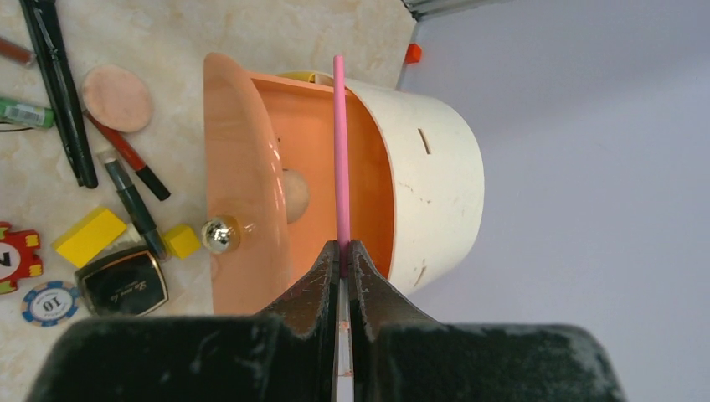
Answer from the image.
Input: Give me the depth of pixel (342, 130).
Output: It's about 14.9 centimeters away.
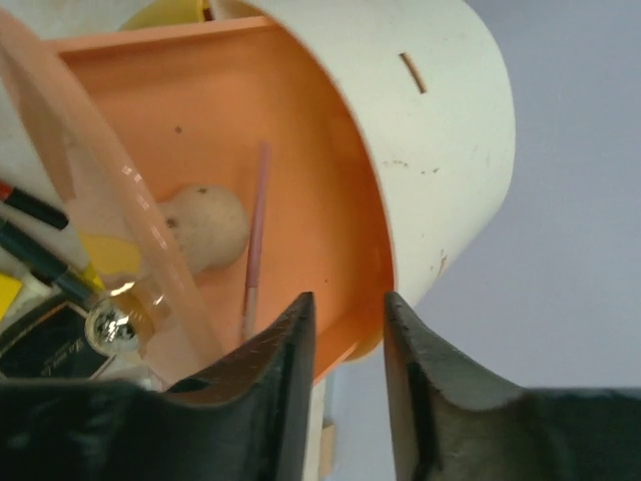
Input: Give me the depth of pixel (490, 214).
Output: It's about 29.6 centimeters away.
